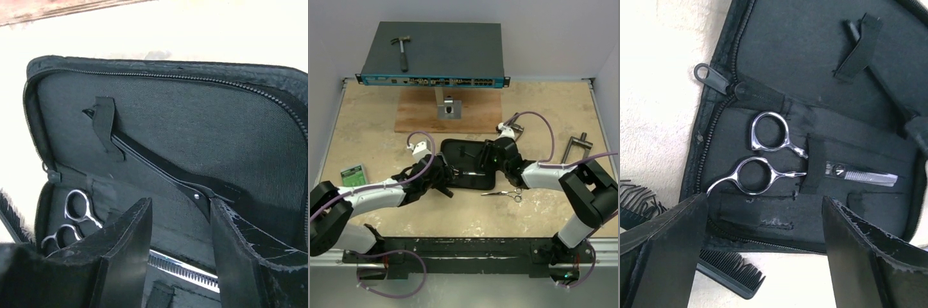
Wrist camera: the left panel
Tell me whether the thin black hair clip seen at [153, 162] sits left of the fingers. yes
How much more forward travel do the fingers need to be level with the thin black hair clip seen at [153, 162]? Only counting the approach direction, the thin black hair clip seen at [153, 162] is forward of the fingertip plane by 3.2 centimeters.
